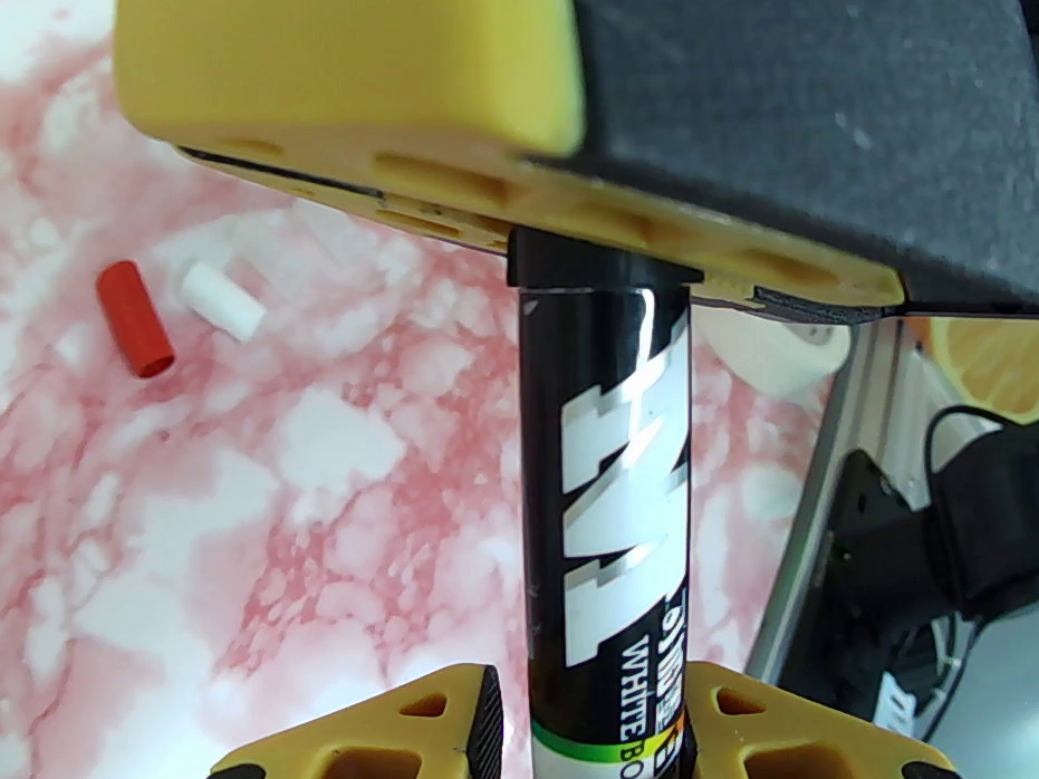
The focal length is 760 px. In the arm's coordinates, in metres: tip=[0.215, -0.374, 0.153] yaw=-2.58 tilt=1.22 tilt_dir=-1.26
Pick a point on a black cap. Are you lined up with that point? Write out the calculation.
Black cap: at (598, 268)
Where the gripper would land if lowered vertically: (269, 732)
Offset right in the image: about -0.030 m (as if seen from straight overhead; perspective puts the point's pixel right of the landing spot)
Offset up in the image: about 0.015 m
Image right, in the arm's axes = (cos(yaw), sin(yaw)) = (cos(-2.58), sin(-2.58)) = (-0.846, -0.533)
Image up, in the arm's axes = (-sin(yaw), cos(yaw)) = (0.533, -0.846)
Move = offset right * image right + offset up * image up = -0.030 * (-0.846, -0.533) + 0.015 * (0.533, -0.846) = (0.033, 0.003) m
Target = tip + move = (0.215, -0.374) + (0.033, 0.003) = (0.248, -0.371) m
Length of the move = sqrt(0.033^2 + 0.003^2) = 0.033 m
Lined up (within 0.02 m)? 0.033 >= 0.02, so no
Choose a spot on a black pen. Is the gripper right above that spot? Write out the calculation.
Black pen: at (598, 473)
Where the gripper would land if lowered vertically: (269, 732)
Offset right in the image: about -0.023 m (as if seen from straight overhead; perspective puts the point's pixel right of the landing spot)
Offset up in the image: about 0.005 m
Image right, in the arm's axes = (cos(yaw), sin(yaw)) = (cos(-2.58), sin(-2.58)) = (-0.846, -0.533)
Image up, in the arm's axes = (-sin(yaw), cos(yaw)) = (0.533, -0.846)
Move = offset right * image right + offset up * image up = -0.023 * (-0.846, -0.533) + 0.005 * (0.533, -0.846) = (0.022, 0.008) m
Target = tip + move = (0.215, -0.374) + (0.022, 0.008) = (0.237, -0.366) m
Length of the move = sqrt(0.022^2 + 0.008^2) = 0.023 m
Lined up (within 0.02 m)? 0.023 >= 0.02, so no
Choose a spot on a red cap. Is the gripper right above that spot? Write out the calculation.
Red cap: at (134, 305)
Where the gripper would land if lowered vertically: (269, 732)
Offset right in the image: about -0.072 m
Offset up in the image: about 0.120 m
Image right, in the arm's axes = (cos(yaw), sin(yaw)) = (cos(-2.58), sin(-2.58)) = (-0.846, -0.533)
Image up, in the arm's axes = (-sin(yaw), cos(yaw)) = (0.533, -0.846)
Move = offset right * image right + offset up * image up = -0.072 * (-0.846, -0.533) + 0.120 * (0.533, -0.846) = (0.125, -0.063) m
Target = tip + move = (0.215, -0.374) + (0.125, -0.063) = (0.340, -0.437) m
Length of the move = sqrt(0.125^2 + (-0.063)^2) = 0.140 m
Lined up (within 0.02 m)? 0.140 >= 0.02, so no
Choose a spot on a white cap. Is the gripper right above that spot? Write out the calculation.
White cap: at (221, 299)
Where the gripper would land if lowered vertically: (269, 732)
Offset right in the image: about -0.044 m
Offset up in the image: about 0.135 m
Image right, in the arm's axes = (cos(yaw), sin(yaw)) = (cos(-2.58), sin(-2.58)) = (-0.846, -0.533)
Image up, in the arm's axes = (-sin(yaw), cos(yaw)) = (0.533, -0.846)
Move = offset right * image right + offset up * image up = -0.044 * (-0.846, -0.533) + 0.135 * (0.533, -0.846) = (0.109, -0.091) m
Target = tip + move = (0.215, -0.374) + (0.109, -0.091) = (0.324, -0.465) m
Length of the move = sqrt(0.109^2 + (-0.091)^2) = 0.142 m
Lined up (within 0.02 m)? 0.142 >= 0.02, so no
